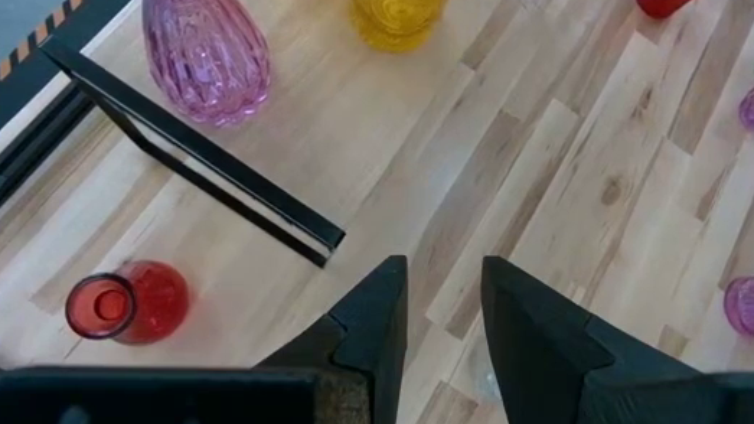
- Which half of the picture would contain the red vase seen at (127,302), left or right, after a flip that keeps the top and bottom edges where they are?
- right
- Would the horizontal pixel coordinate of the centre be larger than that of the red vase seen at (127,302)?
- yes
